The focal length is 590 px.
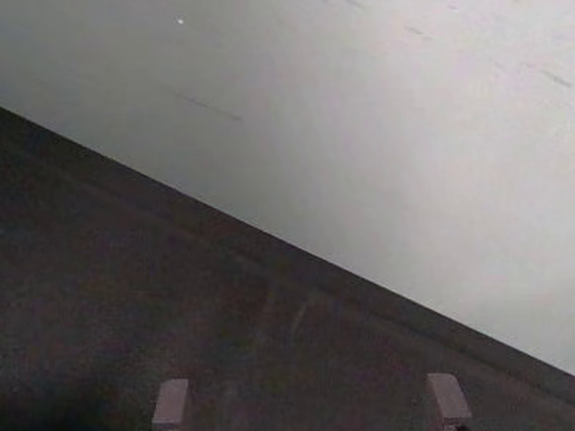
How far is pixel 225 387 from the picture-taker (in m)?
0.301

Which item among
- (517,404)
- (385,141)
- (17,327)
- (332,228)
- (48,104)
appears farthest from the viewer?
(48,104)

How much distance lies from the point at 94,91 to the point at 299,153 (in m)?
0.293

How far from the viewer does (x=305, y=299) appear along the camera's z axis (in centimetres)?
38.2

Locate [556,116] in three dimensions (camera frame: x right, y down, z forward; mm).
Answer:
(285, -105, 622)

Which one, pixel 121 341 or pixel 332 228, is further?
pixel 332 228

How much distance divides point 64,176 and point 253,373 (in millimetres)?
201

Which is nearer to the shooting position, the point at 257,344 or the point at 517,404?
the point at 257,344

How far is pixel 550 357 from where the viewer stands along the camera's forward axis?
0.746m

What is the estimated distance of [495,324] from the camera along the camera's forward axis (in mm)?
746

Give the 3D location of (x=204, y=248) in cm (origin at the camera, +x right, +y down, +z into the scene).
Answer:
(-5.6, 2.2, 39.4)

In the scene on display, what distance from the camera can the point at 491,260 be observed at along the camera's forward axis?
71.2 cm

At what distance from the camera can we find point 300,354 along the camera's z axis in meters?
0.339

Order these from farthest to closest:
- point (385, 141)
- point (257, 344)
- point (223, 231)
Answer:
point (385, 141), point (223, 231), point (257, 344)

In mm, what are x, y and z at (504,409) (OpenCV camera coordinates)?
(128, 114, 355)

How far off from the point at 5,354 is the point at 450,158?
526 mm

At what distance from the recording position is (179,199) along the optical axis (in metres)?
0.431

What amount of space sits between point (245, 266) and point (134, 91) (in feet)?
1.462

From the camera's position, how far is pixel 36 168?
0.405 metres

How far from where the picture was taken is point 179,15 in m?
0.691

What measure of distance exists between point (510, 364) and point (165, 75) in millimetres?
531

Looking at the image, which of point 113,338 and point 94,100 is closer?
point 113,338

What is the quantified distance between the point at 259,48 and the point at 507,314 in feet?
1.455
